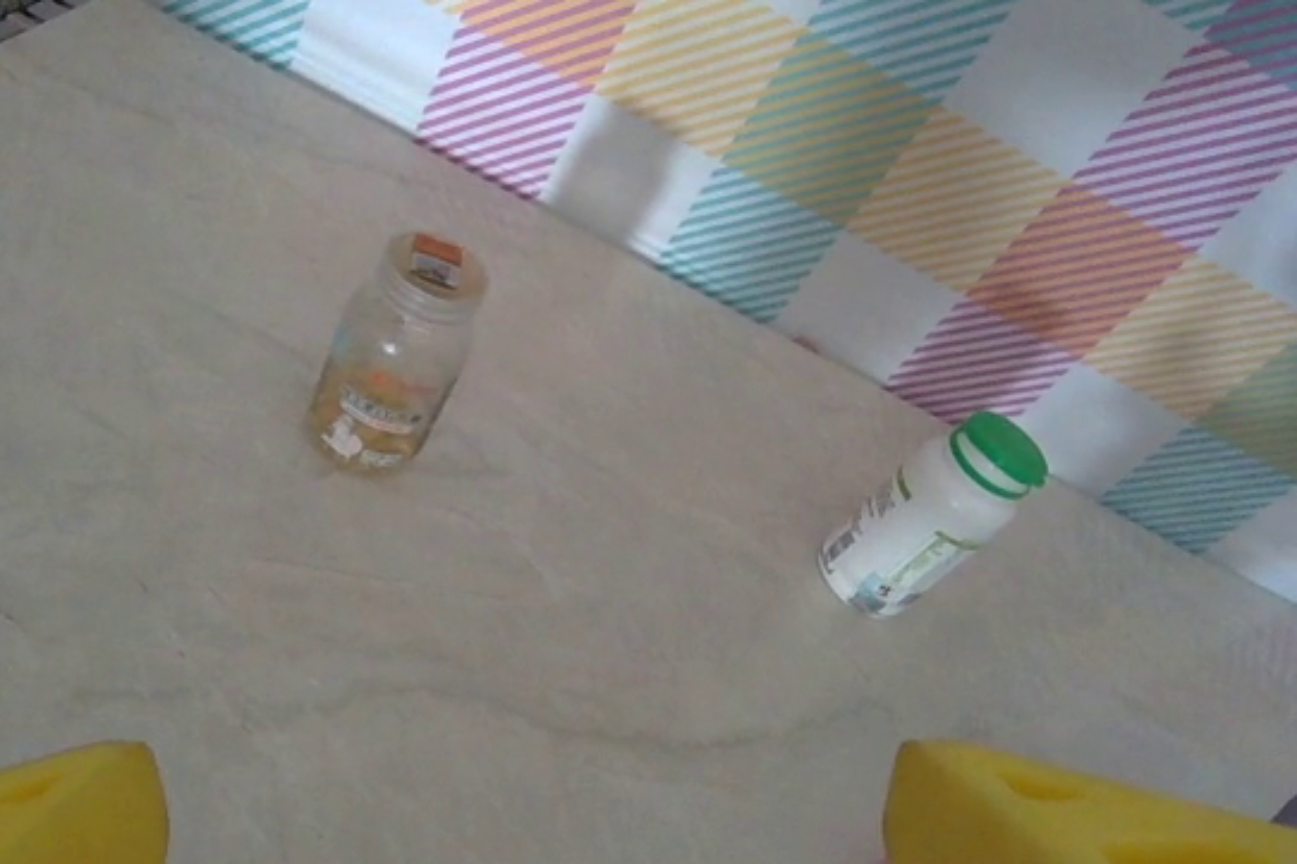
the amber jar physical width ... 4.9 centimetres
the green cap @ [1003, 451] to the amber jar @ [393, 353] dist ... 26.2 centimetres
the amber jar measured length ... 9.9 centimetres
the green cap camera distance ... 40.0 centimetres
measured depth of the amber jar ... 34.5 centimetres
